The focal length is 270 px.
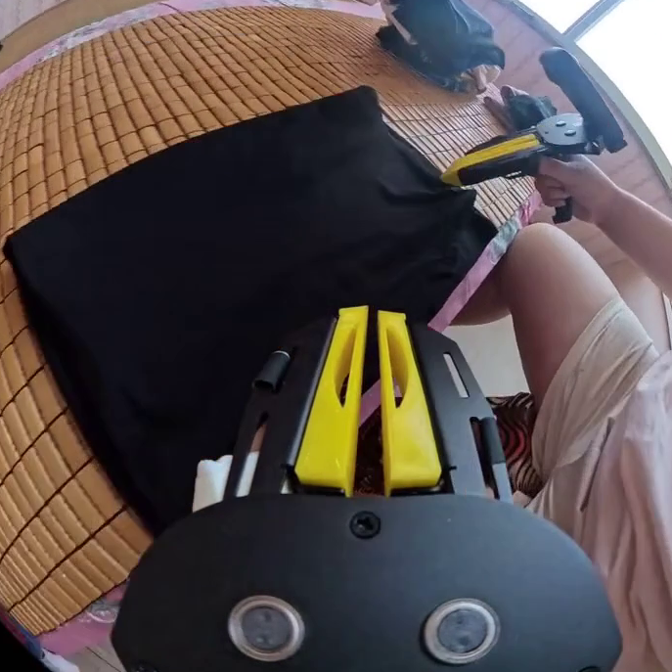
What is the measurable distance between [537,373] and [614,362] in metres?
0.116

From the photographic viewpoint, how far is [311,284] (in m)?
0.250

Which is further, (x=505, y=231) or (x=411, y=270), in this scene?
(x=505, y=231)

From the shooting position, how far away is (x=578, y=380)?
26.4cm

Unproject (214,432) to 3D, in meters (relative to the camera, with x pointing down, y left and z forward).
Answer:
(0.075, 0.095, 0.199)

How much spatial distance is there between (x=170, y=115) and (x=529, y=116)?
2.767 ft

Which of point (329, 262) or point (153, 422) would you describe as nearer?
point (153, 422)

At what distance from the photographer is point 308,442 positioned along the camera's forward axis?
2.83 inches

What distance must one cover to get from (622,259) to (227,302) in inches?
76.10

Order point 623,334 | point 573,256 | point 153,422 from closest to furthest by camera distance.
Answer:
point 153,422 → point 623,334 → point 573,256

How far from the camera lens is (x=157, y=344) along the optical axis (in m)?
0.198

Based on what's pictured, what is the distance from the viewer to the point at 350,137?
1.029ft

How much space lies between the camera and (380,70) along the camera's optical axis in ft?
1.389

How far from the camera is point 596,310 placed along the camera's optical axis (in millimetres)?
277

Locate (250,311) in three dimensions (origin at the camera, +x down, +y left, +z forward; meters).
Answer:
(-0.020, 0.072, 0.228)

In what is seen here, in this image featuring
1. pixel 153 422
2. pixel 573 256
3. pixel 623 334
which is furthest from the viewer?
pixel 573 256

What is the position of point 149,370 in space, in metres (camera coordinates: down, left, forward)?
(0.029, 0.148, 0.192)

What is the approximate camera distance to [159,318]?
0.203 m

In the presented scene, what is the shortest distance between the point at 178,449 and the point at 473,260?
0.386 meters

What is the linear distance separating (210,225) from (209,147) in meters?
0.112

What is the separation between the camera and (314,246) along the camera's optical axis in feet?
0.851
